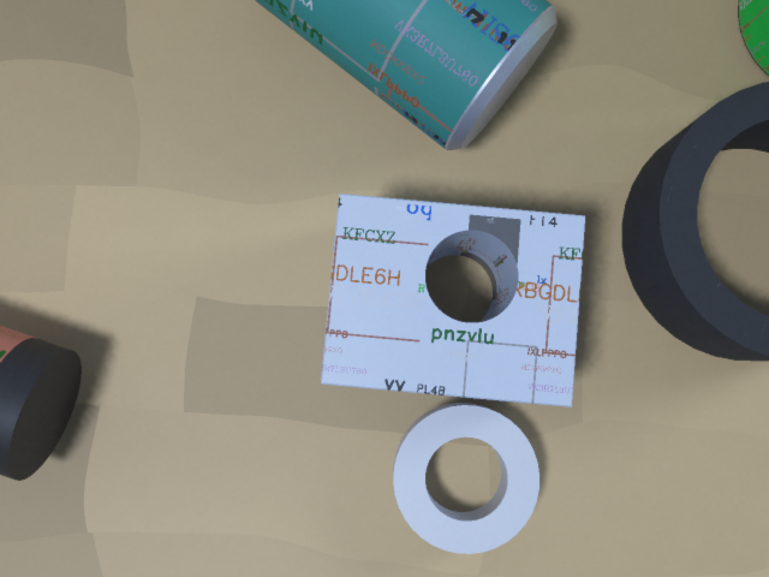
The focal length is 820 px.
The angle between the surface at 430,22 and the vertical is 73°.
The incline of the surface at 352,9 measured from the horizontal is 39°.
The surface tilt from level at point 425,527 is 0°.
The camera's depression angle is 85°.
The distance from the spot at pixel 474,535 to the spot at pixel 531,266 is 11.1cm.
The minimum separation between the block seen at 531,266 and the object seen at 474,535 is 0.5cm.
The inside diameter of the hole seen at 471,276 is 3.1cm.
